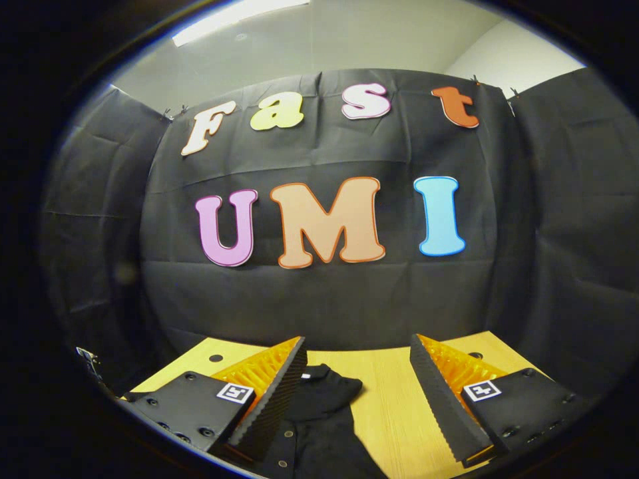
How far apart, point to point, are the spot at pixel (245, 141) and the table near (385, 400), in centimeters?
Somewhere around 101.6 centimeters.
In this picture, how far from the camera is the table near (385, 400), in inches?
Roughly 15.2 inches from the viewpoint.
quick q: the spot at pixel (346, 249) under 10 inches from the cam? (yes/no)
no
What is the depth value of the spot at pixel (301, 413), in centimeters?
It's 32.8 centimeters away.
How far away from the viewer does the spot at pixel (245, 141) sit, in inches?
About 27.8 inches from the camera.
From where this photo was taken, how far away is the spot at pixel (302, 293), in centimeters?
The spot at pixel (302, 293) sits about 66.3 centimeters away.
